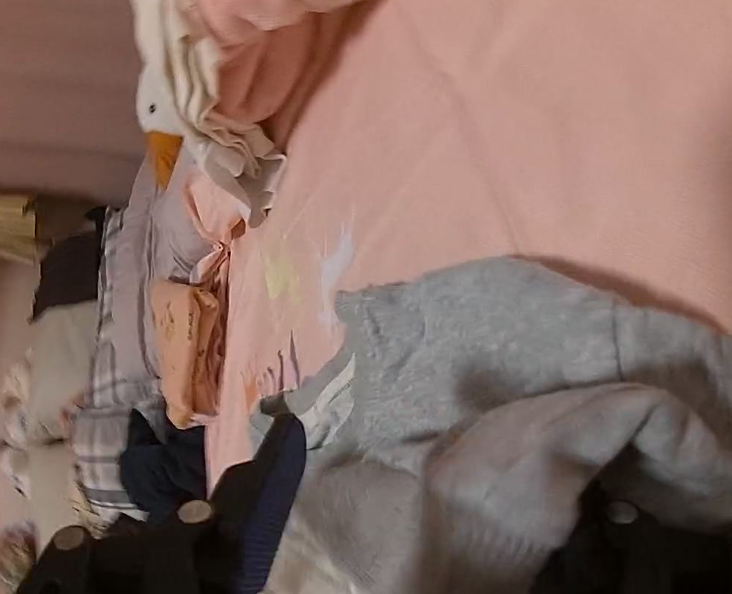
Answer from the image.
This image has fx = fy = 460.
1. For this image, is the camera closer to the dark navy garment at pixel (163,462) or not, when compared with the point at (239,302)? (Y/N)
N
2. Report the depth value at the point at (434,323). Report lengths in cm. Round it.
17cm
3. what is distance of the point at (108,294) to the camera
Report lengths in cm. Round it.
111cm
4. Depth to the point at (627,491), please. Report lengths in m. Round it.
0.08m
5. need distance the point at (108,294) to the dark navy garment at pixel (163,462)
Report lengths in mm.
682mm
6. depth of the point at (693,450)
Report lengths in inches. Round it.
3in
